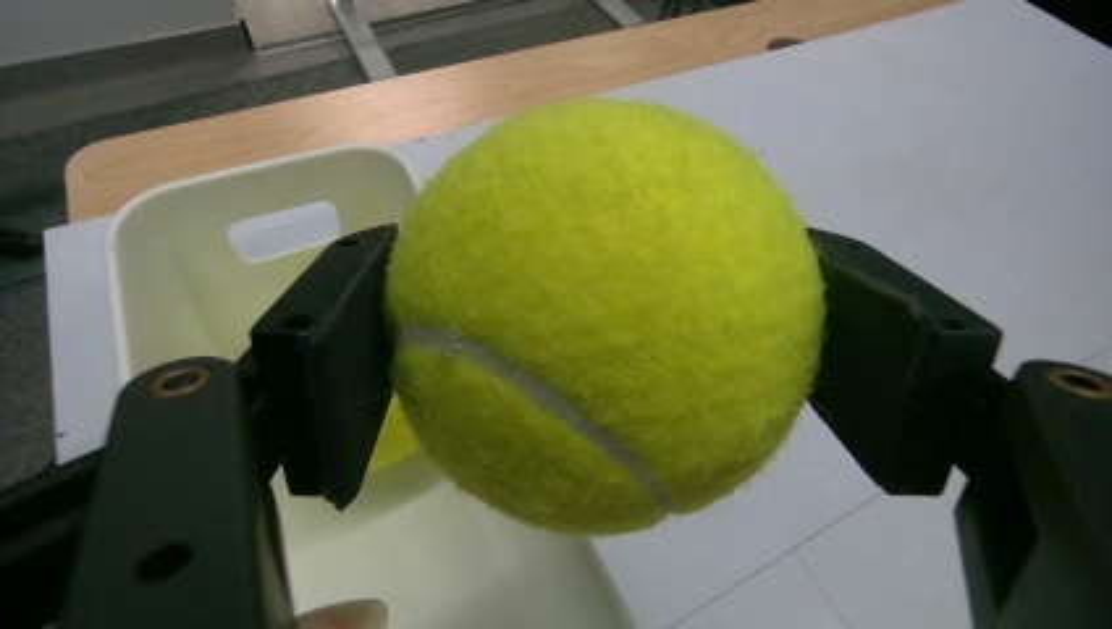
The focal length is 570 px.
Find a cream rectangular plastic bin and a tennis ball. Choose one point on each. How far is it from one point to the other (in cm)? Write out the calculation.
Cream rectangular plastic bin: pixel (418, 549), depth ≈ 21.9 cm
Tennis ball: pixel (604, 284), depth ≈ 7.2 cm
Offset in the image plane ≈ 11.1 cm
Depth offset = 21.9 - 7.2 = 14.7 cm
Straight-line distance = √(offset in the image plane² + depth offset²) = √(11.1² + 14.7²) = 18.4 cm
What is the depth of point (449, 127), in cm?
40.3
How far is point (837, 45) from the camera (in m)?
0.47
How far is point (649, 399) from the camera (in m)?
0.07
